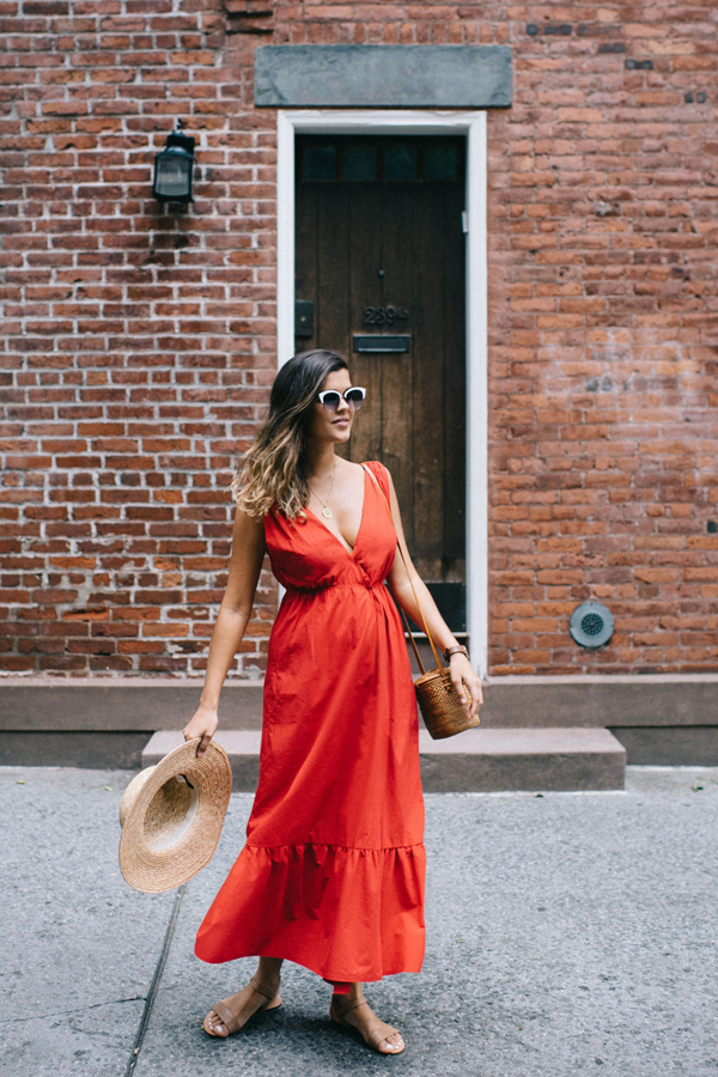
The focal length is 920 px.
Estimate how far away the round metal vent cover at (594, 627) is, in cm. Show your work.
Opposite edges: (591, 600), (591, 648)
True size ≈ 26.1 cm
Size in pixels = 648 − 600 = 48 px
Depth = focal length × true size / size in pixels = 920 × 26.1 / 48 = 500.2 cm
